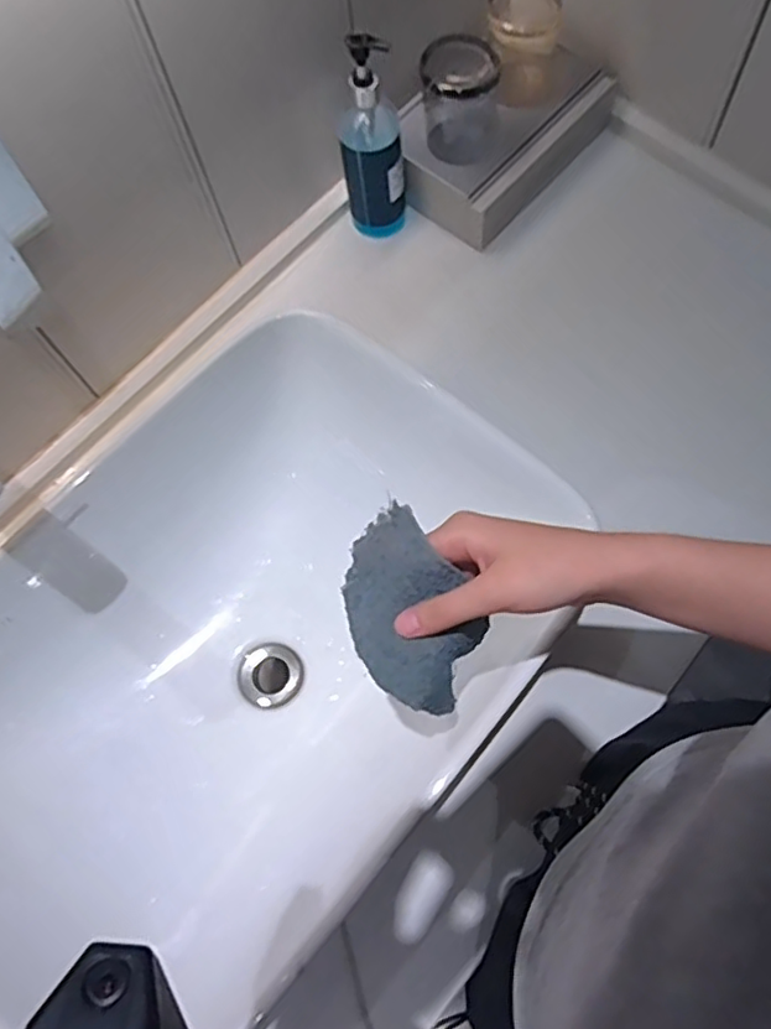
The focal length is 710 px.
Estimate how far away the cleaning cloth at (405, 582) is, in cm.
39.4
